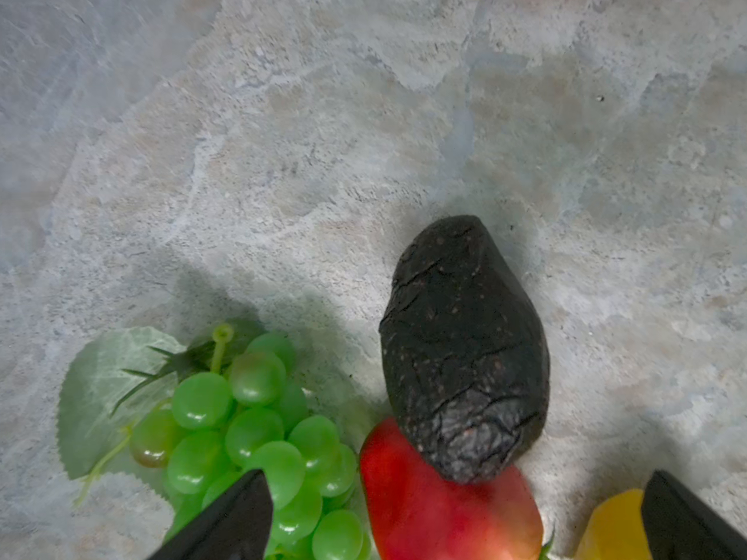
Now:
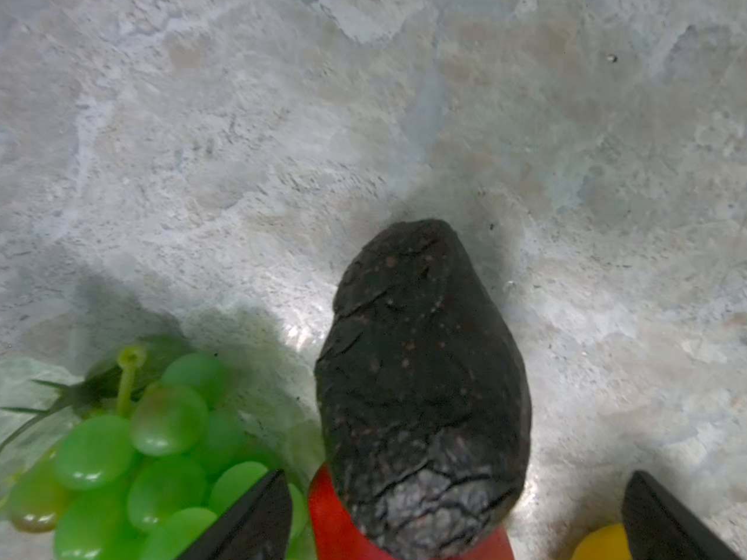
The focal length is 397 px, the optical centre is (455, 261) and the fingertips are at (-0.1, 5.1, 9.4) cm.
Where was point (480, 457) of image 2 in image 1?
[513, 380]
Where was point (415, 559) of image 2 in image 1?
[462, 472]
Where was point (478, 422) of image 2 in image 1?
[511, 352]
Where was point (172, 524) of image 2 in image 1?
[261, 455]
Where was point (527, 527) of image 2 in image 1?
[548, 498]
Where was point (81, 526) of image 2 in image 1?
[188, 459]
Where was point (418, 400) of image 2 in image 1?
[465, 336]
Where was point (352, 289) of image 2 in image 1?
[409, 264]
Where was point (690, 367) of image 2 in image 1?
[680, 344]
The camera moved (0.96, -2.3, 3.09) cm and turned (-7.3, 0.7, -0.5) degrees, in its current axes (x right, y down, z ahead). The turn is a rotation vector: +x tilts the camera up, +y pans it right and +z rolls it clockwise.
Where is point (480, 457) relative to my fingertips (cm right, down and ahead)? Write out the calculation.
In image 1: (513, 380)
Lens distortion: small
Corrected for the turn = (513, 380) rotated by (7.3, -0.7, 0.5) degrees = (506, 327)
Shift in y = 327 - 457 = -130 px
Pixels from centre = 327 - 261 = 66 px
Depth = (focal length × move down - pixels from centre × move ahead) / shift = (397 × (-2.3) - 66 × 3.09) / (-130) = (-913.1 - 203.94) / (-130) = -1117.04 / (-130) = 8.6 cm
Right of the camera ≈ 0.6 cm
Down from the camera ≈ 4.0 cm
From the fingertips = (right, down, depth) - fingertips = (0.6, 4.0, 8.6) - (-0.1, 5.1, 9.4) = (0.7, -1.1, -0.8) cm
Is that point where the fingertips would close? maybe
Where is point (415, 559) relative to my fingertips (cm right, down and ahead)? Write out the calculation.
In image 1: (462, 472)
Lens distortion: small
Corrected for the turn = (462, 472) rotated by (7.3, -0.7, 0.5) degrees = (455, 411)
Shift in y = 411 - 559 = -148 px
Pixels from centre = 411 - 261 = 150 px
Depth = (focal length × move down - pixels from centre × move ahead) / shift = (397 × (-2.3) - 150 × 3.09) / (-148) = (-913.1 - 463.5) / (-148) = -1376.6 / (-148) = 9.3 cm
Right of the camera ≈ -0.9 cm
Down from the camera ≈ 6.5 cm
From the fingertips = (right, down, depth) - fingertips = (-0.9, 6.5, 9.3) - (-0.1, 5.1, 9.4) = (-0.8, 1.4, -0.1) cm
Is that point where the fingertips would close? maybe
